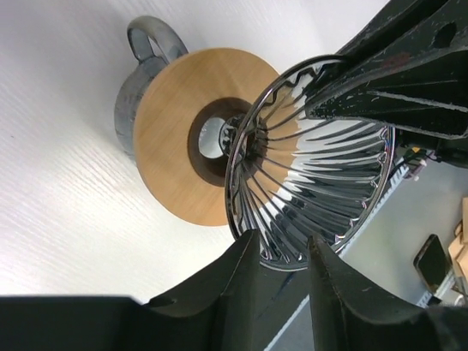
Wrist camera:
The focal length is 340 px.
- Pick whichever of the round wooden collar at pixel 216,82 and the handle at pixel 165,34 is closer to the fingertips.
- The round wooden collar.
